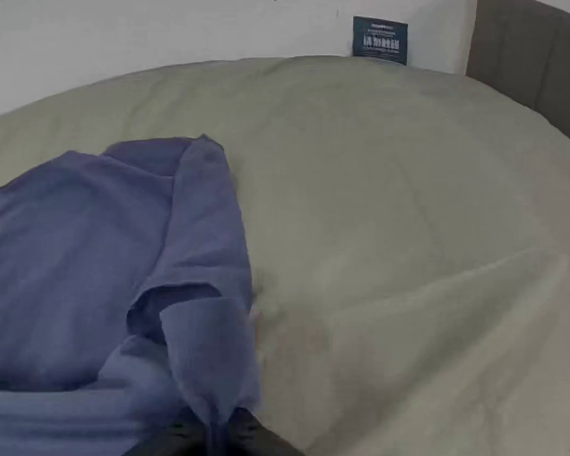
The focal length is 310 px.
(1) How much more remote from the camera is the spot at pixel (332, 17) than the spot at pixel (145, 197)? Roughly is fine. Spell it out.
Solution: fifty-two centimetres
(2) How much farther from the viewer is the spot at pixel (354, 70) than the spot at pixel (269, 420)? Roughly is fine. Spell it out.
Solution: fifty centimetres
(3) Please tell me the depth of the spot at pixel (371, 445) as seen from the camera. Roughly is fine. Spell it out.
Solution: fourteen centimetres
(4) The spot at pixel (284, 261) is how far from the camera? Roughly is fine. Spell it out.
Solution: twenty-three centimetres
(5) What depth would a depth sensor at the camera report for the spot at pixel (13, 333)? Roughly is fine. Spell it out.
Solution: fifteen centimetres
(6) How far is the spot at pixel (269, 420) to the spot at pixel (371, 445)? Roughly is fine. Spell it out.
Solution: six centimetres
